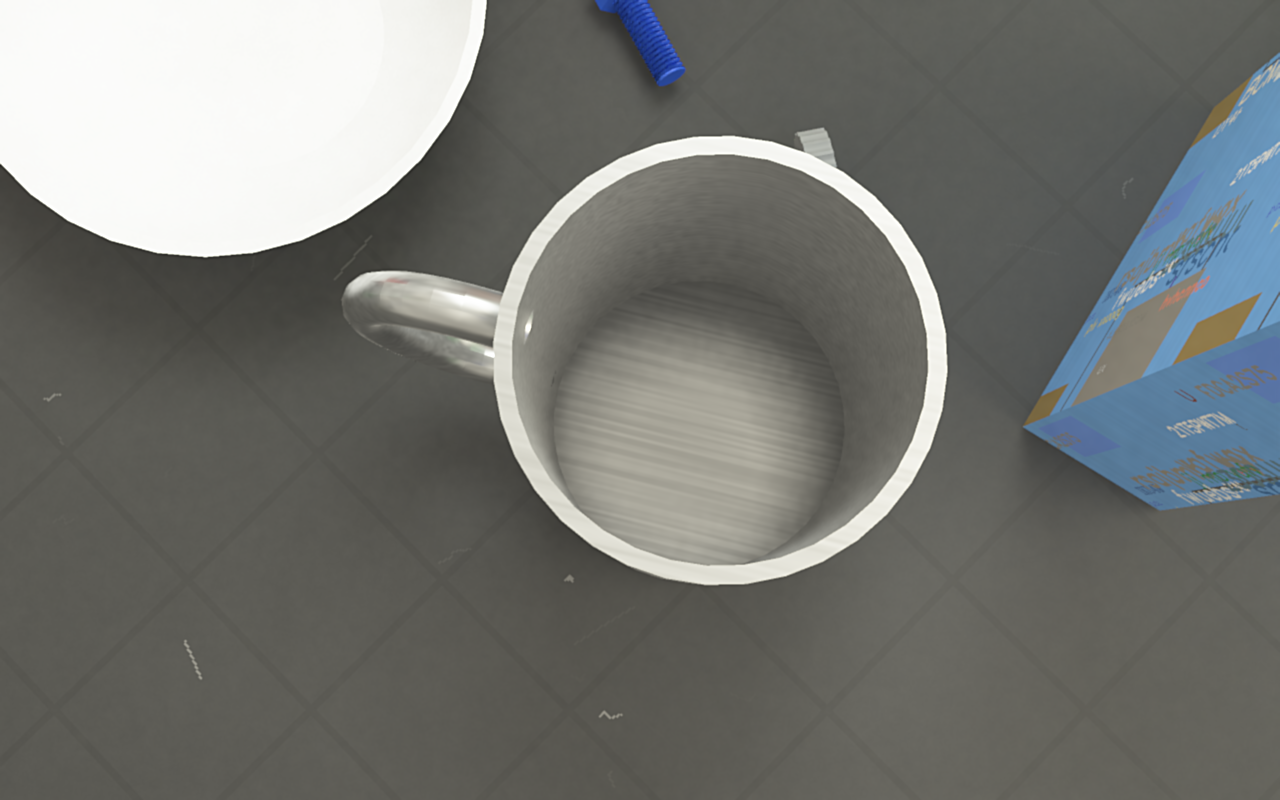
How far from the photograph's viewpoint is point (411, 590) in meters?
0.340

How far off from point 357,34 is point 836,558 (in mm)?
172

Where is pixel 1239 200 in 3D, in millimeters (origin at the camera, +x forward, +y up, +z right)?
(269, 37, 112)

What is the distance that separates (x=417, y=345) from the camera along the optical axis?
30.5 cm

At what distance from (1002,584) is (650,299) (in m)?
0.107

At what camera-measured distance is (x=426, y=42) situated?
34.3 centimetres

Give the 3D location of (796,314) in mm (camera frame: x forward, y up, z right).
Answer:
(340, 20, 37)

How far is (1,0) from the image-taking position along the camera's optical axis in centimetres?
33.4

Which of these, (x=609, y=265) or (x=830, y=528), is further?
(x=609, y=265)

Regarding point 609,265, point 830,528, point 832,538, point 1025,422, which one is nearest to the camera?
point 832,538

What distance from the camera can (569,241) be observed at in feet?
0.834

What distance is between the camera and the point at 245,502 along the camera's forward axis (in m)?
0.343

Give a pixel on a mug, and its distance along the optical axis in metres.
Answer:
(698,357), 0.342 metres

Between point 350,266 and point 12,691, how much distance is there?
127 mm

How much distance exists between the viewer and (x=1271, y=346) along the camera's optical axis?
0.213 metres

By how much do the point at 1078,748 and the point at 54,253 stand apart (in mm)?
271

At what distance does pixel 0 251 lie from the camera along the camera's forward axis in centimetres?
35.1

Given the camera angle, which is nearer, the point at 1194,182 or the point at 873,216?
the point at 873,216
